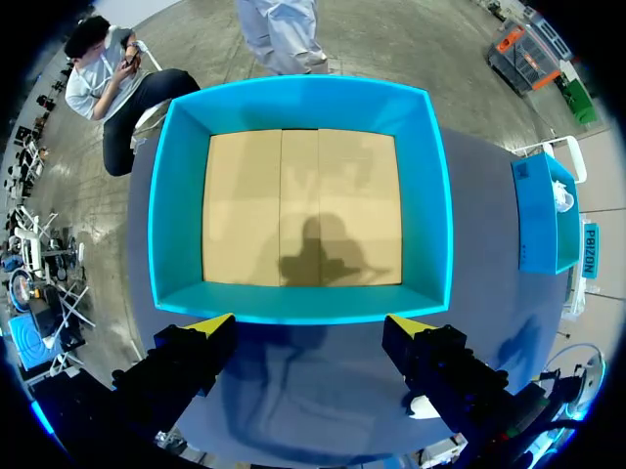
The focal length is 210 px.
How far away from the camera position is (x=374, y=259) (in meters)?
0.340

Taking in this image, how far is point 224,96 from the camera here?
8.89 inches

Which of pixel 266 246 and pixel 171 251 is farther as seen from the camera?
pixel 266 246

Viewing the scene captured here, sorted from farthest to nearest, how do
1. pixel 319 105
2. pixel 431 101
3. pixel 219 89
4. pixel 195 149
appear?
pixel 431 101 → pixel 195 149 → pixel 319 105 → pixel 219 89

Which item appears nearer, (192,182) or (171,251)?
(171,251)

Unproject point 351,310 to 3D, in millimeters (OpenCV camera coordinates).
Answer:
(46, 81, 223)

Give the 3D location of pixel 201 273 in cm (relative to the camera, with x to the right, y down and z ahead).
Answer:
(-19.9, 6.1, 33.2)

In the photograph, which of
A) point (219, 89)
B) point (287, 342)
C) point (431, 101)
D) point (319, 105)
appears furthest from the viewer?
point (431, 101)

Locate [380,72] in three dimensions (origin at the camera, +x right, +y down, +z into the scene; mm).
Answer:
(528, -1264, 1121)

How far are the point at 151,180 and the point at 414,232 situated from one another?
531 mm

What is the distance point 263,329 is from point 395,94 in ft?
1.437

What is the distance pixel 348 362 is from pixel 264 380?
0.174 metres

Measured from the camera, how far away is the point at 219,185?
338 millimetres

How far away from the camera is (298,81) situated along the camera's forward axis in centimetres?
21.3

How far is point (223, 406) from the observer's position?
0.341 metres

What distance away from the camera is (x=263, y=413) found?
13.46 inches

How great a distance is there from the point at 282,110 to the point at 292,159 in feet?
0.292

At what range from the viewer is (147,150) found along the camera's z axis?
34.1 cm

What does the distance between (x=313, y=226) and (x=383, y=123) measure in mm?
219

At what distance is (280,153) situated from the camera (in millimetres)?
338

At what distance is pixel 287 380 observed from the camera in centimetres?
34.3

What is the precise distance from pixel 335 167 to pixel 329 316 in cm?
24.4
